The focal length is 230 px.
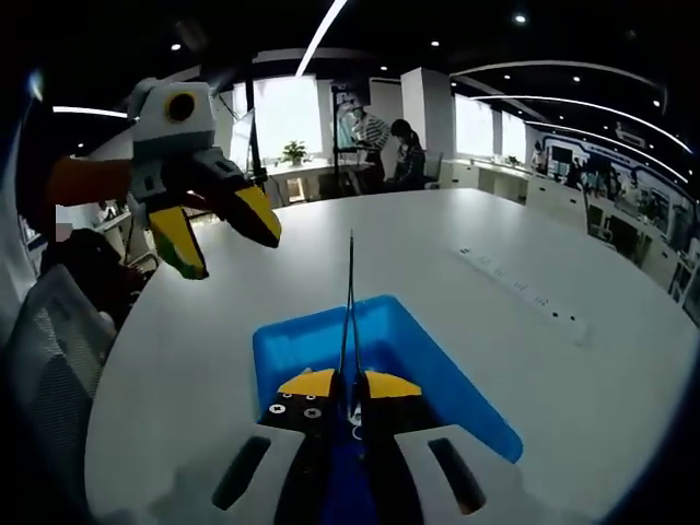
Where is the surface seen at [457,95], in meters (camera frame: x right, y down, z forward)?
(2.226, -3.607, 3.453)

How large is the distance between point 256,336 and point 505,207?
2.742 ft

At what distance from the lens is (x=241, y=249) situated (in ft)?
1.408

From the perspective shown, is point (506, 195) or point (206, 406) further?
point (506, 195)

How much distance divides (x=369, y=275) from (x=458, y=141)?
4898 millimetres

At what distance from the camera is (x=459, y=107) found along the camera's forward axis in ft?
11.760

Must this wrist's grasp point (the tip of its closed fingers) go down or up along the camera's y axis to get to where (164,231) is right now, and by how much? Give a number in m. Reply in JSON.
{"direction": "up", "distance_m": 0.080}

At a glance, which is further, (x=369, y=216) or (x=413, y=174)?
(x=413, y=174)

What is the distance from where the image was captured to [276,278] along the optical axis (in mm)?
331

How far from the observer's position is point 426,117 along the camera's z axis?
3212 mm

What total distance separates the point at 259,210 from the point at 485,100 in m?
6.043

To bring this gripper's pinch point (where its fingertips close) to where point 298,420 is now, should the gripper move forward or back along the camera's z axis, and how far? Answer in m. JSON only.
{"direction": "back", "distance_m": 0.063}

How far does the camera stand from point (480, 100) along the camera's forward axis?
3.590 m

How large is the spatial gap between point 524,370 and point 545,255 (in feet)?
1.074

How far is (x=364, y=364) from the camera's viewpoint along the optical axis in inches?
7.59

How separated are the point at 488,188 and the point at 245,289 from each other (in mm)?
3172

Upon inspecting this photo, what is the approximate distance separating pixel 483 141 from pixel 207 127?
5.675 meters

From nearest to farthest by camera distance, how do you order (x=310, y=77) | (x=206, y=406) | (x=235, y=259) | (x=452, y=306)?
(x=206, y=406)
(x=452, y=306)
(x=235, y=259)
(x=310, y=77)

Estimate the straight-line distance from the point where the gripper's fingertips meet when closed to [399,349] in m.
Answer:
0.073

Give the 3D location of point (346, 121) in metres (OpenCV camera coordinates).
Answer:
(-0.042, -1.180, 1.601)

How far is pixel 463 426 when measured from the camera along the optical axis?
0.370 feet

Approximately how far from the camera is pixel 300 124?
3.417 m

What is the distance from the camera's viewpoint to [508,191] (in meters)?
2.507

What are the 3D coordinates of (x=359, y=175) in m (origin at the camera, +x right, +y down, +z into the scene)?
(0.081, -0.949, 2.242)

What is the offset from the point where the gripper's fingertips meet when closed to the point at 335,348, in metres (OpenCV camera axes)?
(-0.018, 0.009, 0.069)

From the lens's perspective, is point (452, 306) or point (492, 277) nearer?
point (452, 306)

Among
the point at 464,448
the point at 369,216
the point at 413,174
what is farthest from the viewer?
the point at 413,174
